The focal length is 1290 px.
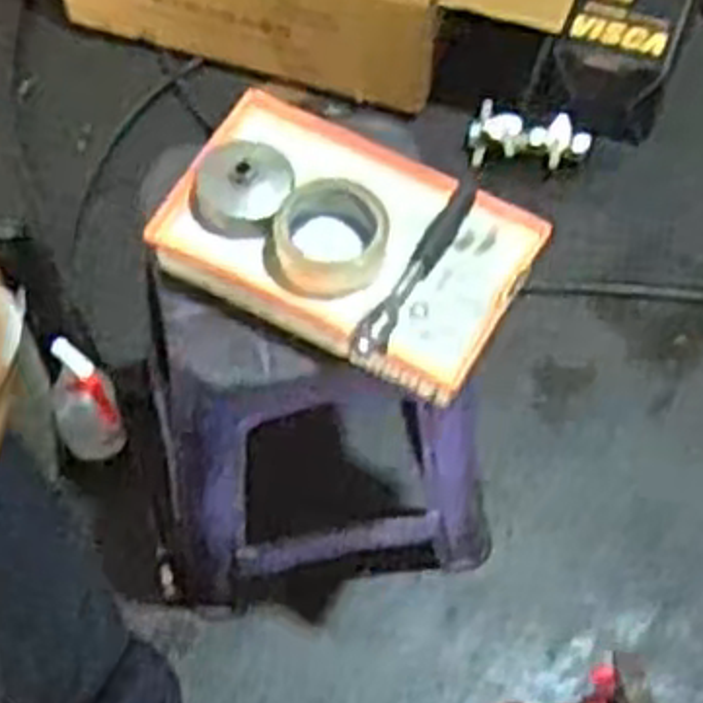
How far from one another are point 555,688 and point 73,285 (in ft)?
2.699

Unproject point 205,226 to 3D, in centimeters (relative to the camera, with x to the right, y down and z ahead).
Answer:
(-13.2, -11.1, 117.5)

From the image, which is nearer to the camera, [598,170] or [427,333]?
[427,333]

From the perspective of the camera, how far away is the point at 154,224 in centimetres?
118.8

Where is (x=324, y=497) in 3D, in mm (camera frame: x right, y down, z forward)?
(-34, 185, 1621)

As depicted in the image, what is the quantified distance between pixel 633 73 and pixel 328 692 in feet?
3.093

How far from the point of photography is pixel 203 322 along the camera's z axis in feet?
3.863

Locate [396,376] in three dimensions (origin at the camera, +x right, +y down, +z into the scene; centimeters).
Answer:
(3.9, 2.3, 114.2)

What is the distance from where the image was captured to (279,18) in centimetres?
186.5

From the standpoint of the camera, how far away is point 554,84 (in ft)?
6.136

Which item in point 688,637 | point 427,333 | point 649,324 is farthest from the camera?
point 649,324

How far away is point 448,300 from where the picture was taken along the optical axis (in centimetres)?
113.9

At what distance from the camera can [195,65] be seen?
1.973 metres

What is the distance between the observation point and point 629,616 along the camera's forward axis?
61.00 inches

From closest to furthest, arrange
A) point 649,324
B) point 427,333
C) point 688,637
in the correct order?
1. point 427,333
2. point 688,637
3. point 649,324

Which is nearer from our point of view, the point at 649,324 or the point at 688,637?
the point at 688,637

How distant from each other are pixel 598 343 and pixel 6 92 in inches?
36.95

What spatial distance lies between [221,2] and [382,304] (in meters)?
0.909

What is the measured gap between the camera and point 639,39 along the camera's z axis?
72.37 inches

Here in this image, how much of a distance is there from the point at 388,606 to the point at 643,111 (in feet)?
2.681

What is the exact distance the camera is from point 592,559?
5.194 feet

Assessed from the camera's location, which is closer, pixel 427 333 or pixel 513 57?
pixel 427 333

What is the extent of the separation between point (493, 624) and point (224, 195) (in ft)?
2.177
